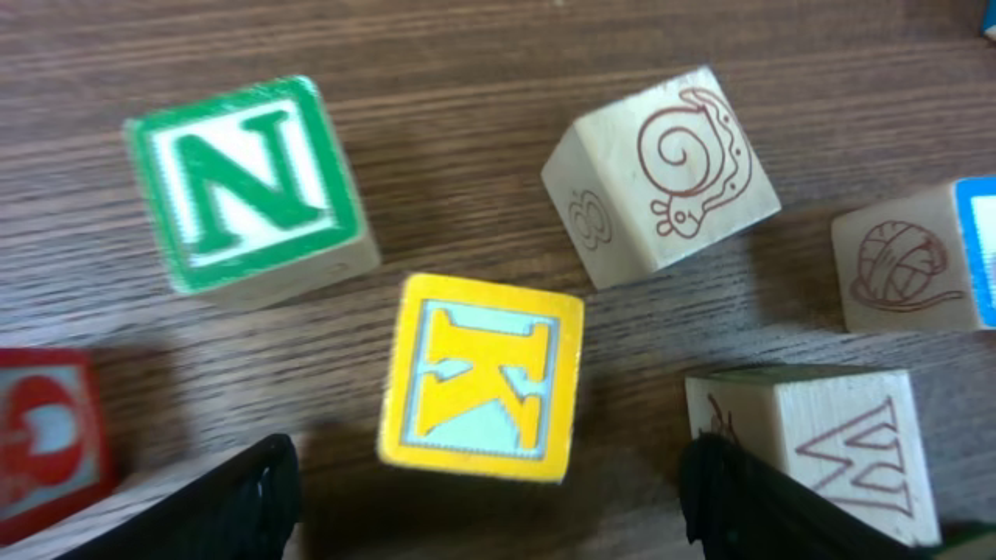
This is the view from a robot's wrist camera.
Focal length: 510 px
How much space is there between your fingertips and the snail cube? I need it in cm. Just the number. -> 6.1
